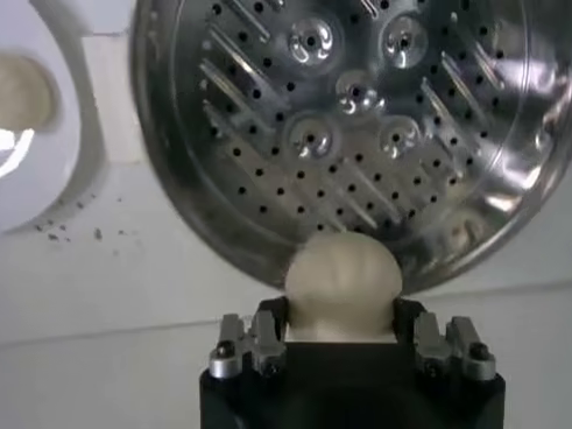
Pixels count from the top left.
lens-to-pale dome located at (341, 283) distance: 22.2 cm
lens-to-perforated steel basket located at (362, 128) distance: 31.2 cm
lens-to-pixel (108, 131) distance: 26.2 cm
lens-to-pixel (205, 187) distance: 32.1 cm
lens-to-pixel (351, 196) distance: 33.5 cm
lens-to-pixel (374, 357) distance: 15.4 cm
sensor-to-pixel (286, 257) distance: 31.3 cm
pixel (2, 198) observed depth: 48.2 cm
